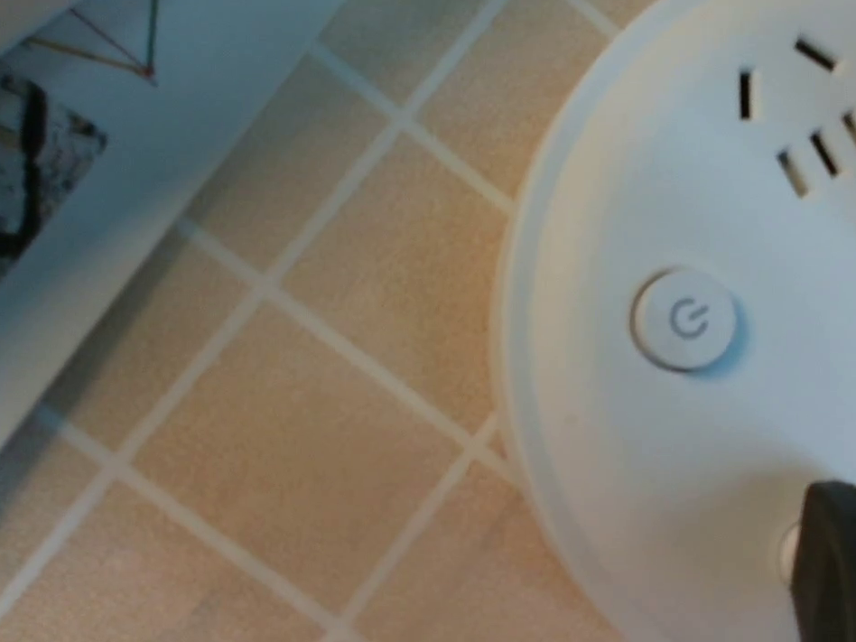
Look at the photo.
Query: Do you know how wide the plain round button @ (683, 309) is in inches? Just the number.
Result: 0.6
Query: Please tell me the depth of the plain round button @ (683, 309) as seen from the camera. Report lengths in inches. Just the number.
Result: 4.7
